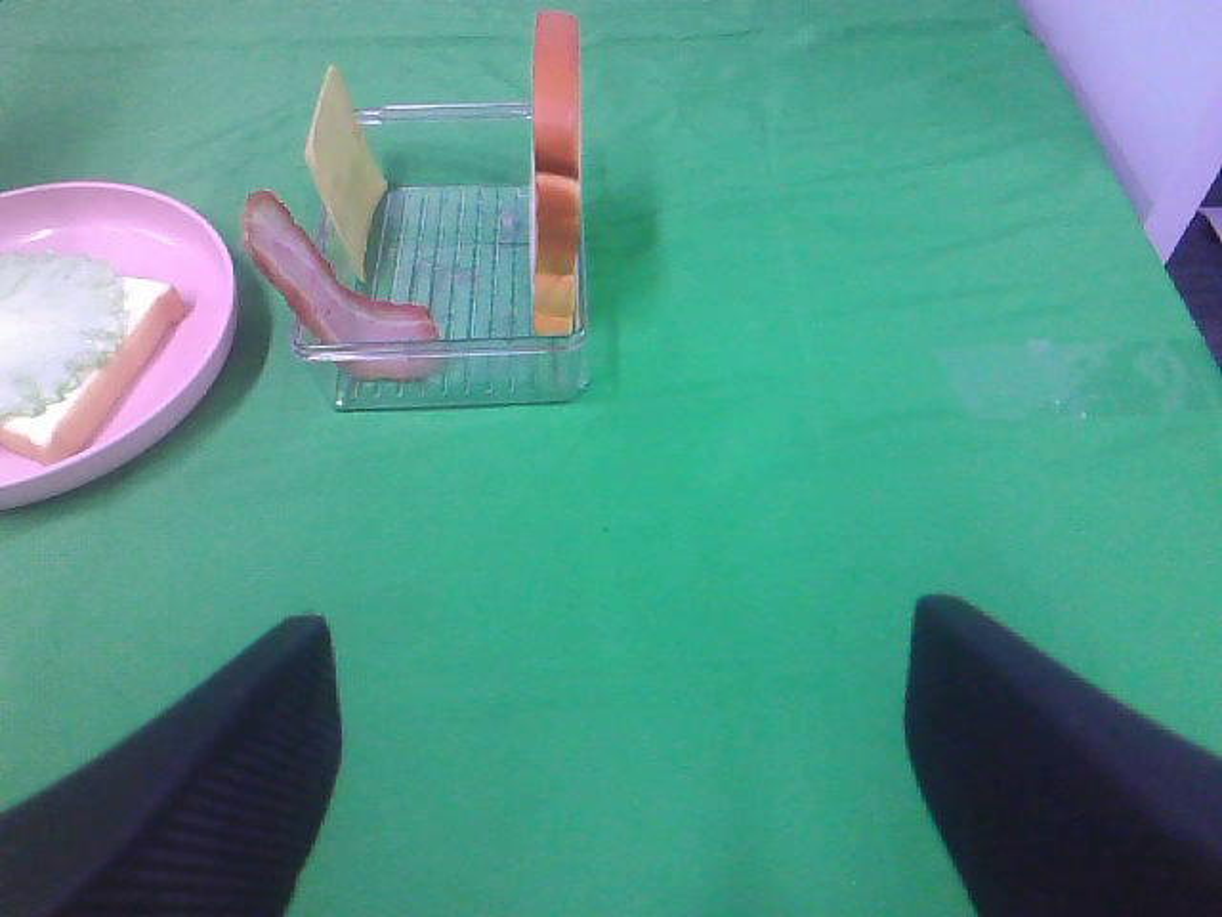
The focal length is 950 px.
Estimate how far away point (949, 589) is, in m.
0.393
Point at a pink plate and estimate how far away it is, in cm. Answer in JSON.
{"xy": [134, 228], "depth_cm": 52.3}
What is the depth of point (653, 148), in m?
0.589
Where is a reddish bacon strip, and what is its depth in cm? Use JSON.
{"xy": [333, 310], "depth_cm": 44.4}
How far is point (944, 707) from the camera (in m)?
0.109
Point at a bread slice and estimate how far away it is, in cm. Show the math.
Location: (65, 428)
Edge pixels: (26, 455), (170, 284)
Span in pixels = √((170 − 26)² + (455 − 284)²) = 224 px
True span ≈ 10.7 cm
Depth = focal length × true span ÷ span in pixels = 950 × 10.7 ÷ 224 = 45.4 cm
